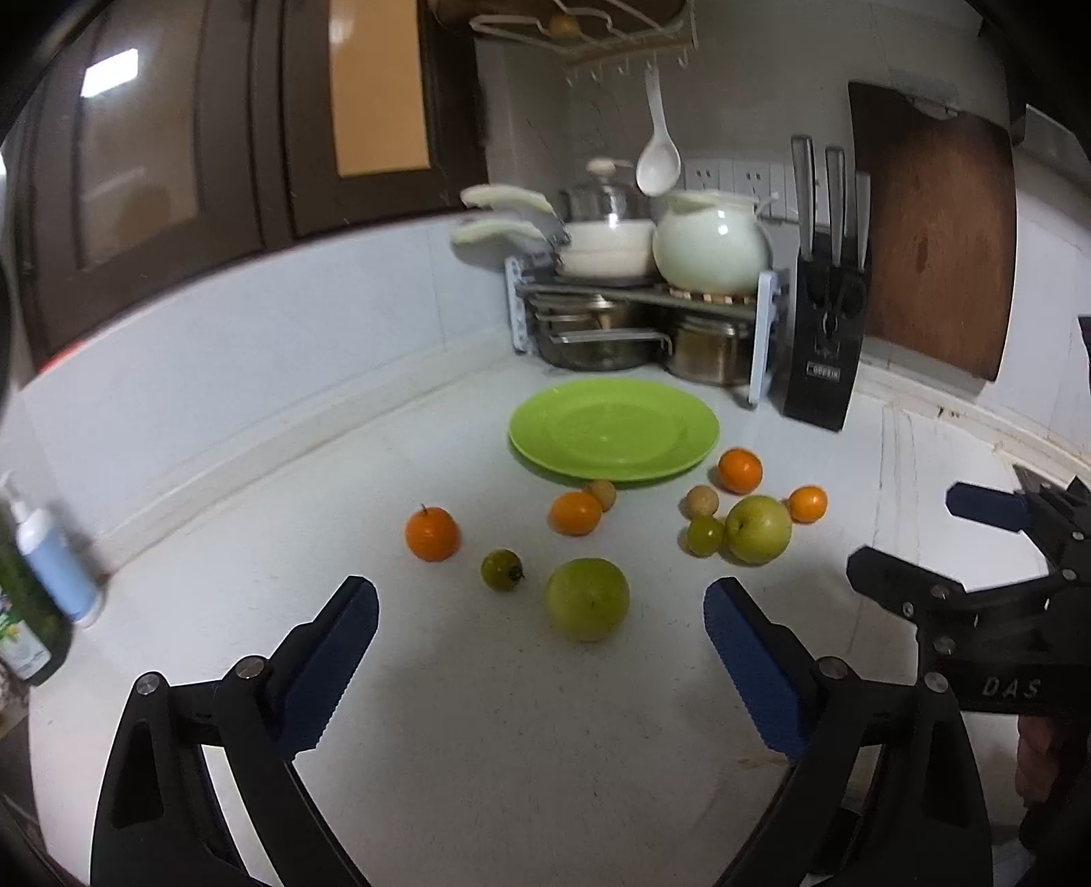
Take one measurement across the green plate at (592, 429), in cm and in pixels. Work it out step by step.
Actual span ≈ 21.8 cm
Edges: (509, 429), (719, 429)
Span in pixels = 719 - 509 = 210 px
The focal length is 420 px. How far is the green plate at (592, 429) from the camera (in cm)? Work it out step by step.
Depth = focal length · actual span / span in pixels = 420 · 21.8 / 210 = 43.6 cm
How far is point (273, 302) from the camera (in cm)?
39.3
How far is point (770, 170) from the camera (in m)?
0.441
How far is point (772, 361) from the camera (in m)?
0.493
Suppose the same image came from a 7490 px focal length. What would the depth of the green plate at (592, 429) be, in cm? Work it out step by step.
Depth = focal length · actual span / span in pixels = 7490 · 21.8 / 210 = 777.5 cm
